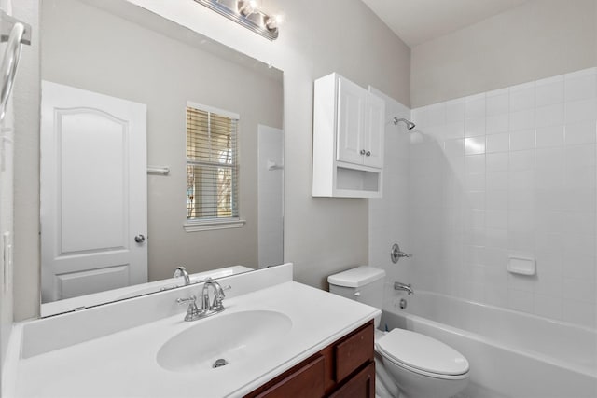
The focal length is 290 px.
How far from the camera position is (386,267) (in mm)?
2303

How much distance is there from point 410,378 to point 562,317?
4.33ft

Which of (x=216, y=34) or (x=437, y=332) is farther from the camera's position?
(x=437, y=332)

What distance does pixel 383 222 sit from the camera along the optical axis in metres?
2.29

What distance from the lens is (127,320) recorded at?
95cm

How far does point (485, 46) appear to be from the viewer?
228 centimetres

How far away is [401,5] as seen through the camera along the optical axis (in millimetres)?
2100

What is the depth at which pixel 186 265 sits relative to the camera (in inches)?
44.9

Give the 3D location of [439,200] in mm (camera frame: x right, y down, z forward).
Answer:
(1205, 16, 2508)

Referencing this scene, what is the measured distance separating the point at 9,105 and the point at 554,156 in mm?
2770

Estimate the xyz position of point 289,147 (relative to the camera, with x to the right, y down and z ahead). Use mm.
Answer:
(-46, -267, 1528)

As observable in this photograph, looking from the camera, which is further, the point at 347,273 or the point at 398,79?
the point at 398,79

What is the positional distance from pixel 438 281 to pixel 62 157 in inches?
103

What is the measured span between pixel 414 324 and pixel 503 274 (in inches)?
34.2

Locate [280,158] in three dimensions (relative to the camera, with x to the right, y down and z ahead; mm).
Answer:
(-91, -201, 1474)

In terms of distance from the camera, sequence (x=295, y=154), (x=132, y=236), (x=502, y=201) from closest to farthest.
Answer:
(x=132, y=236) < (x=295, y=154) < (x=502, y=201)

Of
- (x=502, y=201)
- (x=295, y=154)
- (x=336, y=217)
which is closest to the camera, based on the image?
(x=295, y=154)

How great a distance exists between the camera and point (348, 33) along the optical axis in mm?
1938

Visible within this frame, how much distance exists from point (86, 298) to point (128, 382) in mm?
385

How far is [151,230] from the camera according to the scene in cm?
105

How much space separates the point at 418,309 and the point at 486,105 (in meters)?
1.74

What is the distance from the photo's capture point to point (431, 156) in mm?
2555

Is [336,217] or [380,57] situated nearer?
[336,217]
